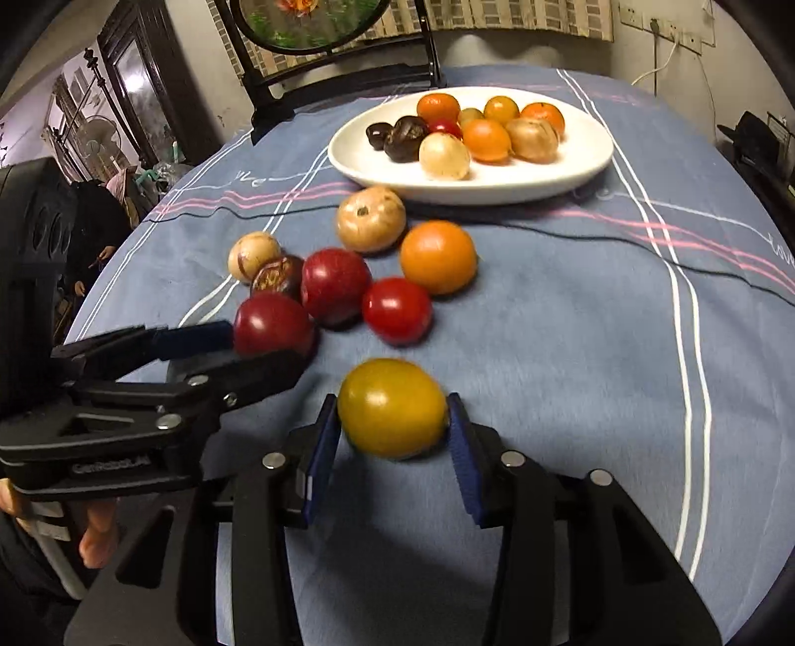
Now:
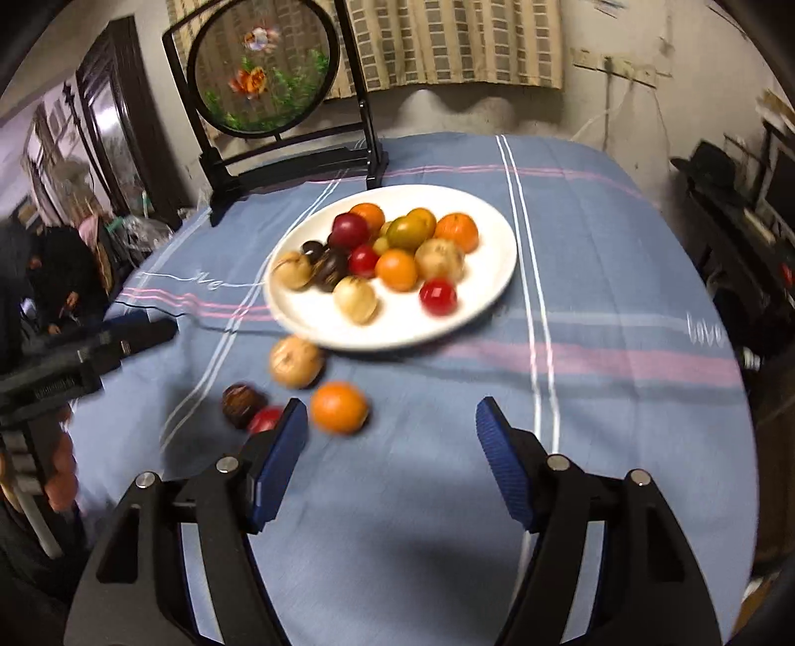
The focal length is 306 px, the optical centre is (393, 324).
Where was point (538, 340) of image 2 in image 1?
[650, 216]
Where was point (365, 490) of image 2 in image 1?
[479, 372]
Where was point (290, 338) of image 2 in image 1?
[366, 190]
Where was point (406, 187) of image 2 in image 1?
[478, 88]
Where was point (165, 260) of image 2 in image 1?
[199, 177]
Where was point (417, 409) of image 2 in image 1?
[537, 269]
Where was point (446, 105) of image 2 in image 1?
[494, 51]
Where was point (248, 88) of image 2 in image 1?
[298, 6]
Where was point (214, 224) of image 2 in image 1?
[255, 142]
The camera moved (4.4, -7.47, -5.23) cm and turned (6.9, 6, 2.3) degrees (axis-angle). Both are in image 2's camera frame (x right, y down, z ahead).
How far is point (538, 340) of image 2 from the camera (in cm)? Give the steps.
In image 1: (650, 216)
Lens distortion: too large to triangulate
Depth by eye ≈ 22.5 cm
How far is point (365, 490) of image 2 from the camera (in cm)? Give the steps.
In image 1: (479, 372)
Lens distortion: too large to triangulate
Depth by eye ≈ 18.1 cm
